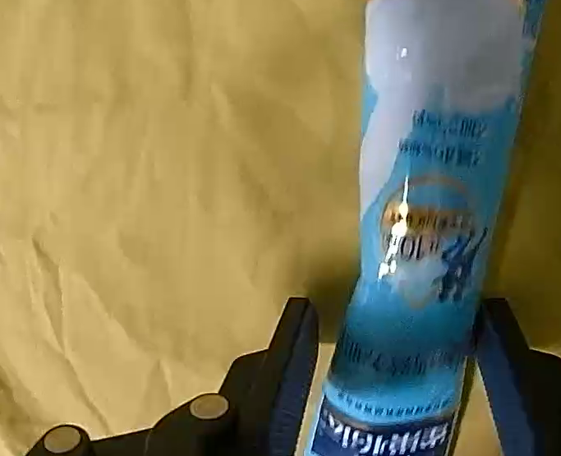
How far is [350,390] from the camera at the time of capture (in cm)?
11.0

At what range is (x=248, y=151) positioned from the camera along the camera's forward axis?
107 mm

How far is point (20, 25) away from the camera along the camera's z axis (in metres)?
0.119

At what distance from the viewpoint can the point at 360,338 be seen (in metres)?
0.107

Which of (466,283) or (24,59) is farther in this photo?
(24,59)

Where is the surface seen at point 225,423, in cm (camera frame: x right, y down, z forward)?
(-1.0, 3.2, 7.9)

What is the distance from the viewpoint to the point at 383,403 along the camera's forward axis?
0.351 ft

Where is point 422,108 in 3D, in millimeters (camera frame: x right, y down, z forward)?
(26, -22, 90)

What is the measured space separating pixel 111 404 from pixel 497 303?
0.106 meters

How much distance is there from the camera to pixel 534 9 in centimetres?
8.1

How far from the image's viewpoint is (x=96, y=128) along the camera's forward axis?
117 mm

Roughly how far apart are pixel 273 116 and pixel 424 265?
4.4 centimetres

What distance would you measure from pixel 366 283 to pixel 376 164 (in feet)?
0.082

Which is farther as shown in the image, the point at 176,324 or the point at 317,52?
the point at 176,324

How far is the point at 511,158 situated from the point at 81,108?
10.1 centimetres

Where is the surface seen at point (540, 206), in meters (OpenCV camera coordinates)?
(0.053, -0.004, 0.094)

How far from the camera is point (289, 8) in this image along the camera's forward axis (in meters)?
0.098

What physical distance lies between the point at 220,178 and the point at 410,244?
0.141 feet

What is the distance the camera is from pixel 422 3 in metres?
0.084

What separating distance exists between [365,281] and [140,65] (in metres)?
0.070

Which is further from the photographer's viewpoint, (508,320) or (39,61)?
(39,61)
